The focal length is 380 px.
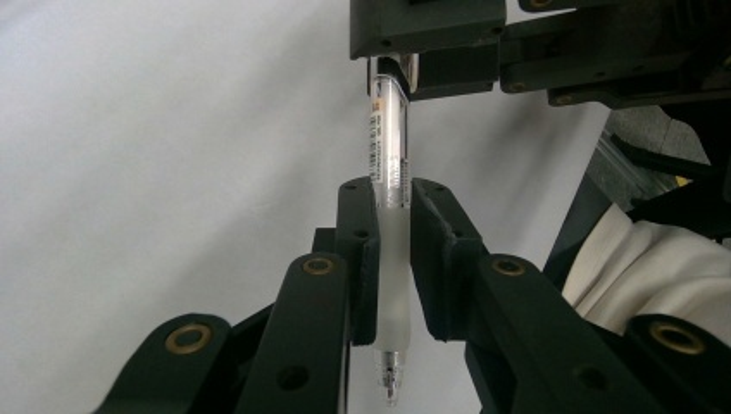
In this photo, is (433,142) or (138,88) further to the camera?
(433,142)

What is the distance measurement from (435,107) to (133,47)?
0.405ft

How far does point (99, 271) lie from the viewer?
11.6 cm

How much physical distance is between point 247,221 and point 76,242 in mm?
51

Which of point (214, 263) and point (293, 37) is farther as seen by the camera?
point (293, 37)

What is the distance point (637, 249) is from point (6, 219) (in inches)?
14.05

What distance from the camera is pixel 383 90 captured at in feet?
0.315

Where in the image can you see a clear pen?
(390, 147)

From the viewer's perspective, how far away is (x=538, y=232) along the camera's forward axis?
182 millimetres

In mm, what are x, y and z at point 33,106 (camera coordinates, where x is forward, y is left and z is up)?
(119, 106, 32)

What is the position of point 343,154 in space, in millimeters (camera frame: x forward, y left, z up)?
(153, 9, 22)

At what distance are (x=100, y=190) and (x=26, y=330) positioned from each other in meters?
0.045

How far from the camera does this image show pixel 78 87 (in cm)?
12.4

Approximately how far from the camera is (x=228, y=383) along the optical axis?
6.1cm

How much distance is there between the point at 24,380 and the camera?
105mm

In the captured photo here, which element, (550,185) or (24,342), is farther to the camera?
(550,185)

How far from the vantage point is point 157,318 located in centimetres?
11.9

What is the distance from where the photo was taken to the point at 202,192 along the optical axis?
5.16 inches
